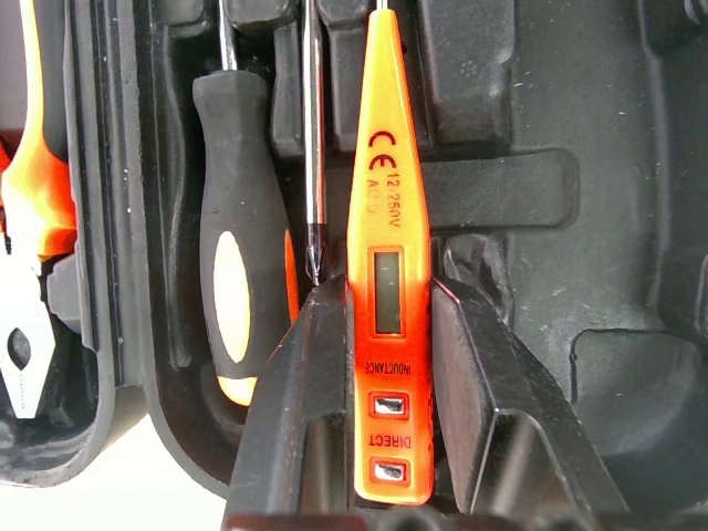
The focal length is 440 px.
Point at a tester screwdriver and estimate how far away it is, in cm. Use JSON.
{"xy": [383, 254], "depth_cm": 8.8}
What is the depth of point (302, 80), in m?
0.10
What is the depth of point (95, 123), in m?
0.11
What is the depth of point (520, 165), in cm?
10.4
